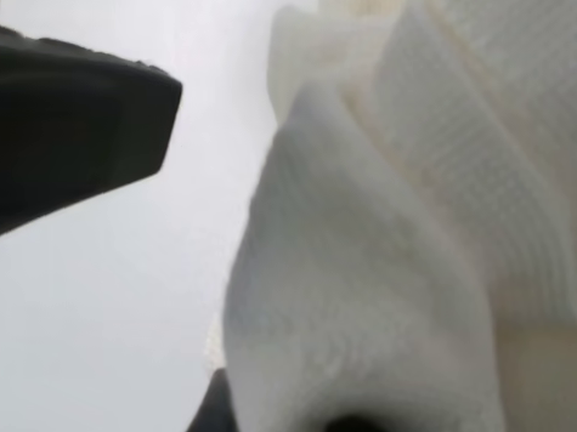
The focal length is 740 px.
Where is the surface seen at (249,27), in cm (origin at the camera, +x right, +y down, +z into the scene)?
(-1.1, -5.3, 20.6)

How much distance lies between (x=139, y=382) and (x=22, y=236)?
0.089m

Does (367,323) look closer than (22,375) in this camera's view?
Yes

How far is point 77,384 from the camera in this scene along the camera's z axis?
28.9 centimetres

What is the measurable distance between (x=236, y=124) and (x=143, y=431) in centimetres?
11.7

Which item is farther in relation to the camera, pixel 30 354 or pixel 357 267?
pixel 30 354

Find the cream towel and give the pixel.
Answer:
(394, 276)

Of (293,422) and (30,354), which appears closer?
(293,422)

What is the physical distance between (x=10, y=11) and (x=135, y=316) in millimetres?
134

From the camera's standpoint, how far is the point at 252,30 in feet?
0.676

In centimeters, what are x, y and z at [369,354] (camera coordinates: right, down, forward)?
(1.0, 1.7, 9.0)

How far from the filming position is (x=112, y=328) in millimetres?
271

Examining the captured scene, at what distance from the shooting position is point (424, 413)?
0.094 m

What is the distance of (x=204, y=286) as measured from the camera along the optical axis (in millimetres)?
235

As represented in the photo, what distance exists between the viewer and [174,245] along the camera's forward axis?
243 mm

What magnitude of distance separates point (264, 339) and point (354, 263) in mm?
15

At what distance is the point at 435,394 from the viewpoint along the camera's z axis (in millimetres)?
93

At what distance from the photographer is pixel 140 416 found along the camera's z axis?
261mm
